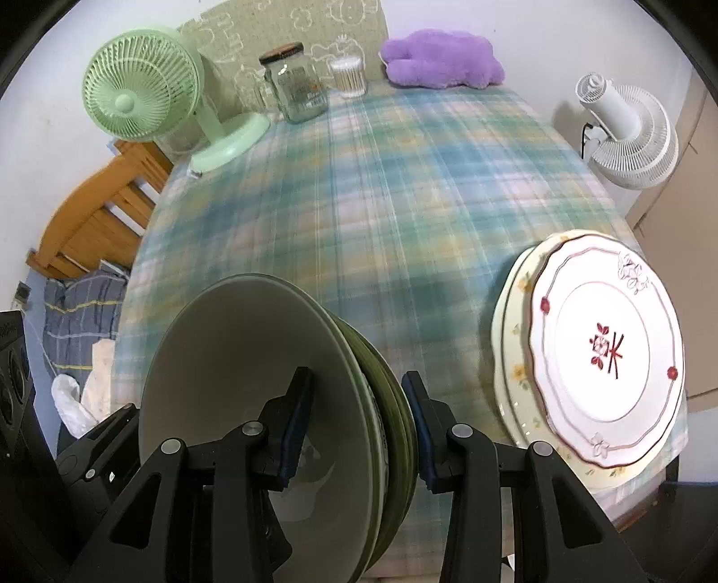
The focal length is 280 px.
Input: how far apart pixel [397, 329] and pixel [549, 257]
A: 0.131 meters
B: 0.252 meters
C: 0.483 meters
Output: A
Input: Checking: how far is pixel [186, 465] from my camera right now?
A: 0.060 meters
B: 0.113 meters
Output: A
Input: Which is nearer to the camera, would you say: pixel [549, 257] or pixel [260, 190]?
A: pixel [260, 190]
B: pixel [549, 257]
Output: B
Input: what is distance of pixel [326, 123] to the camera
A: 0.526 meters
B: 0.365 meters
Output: B
